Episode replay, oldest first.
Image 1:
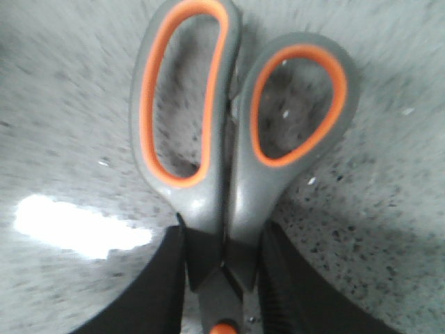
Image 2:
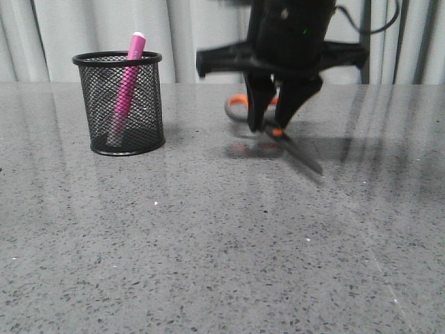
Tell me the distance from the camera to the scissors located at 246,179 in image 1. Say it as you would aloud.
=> eleven centimetres
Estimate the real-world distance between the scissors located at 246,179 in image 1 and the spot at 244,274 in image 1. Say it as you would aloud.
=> three centimetres
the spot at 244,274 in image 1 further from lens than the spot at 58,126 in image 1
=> no
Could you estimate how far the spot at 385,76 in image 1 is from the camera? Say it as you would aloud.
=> fourteen centimetres
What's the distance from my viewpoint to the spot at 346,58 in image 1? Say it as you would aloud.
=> twelve centimetres
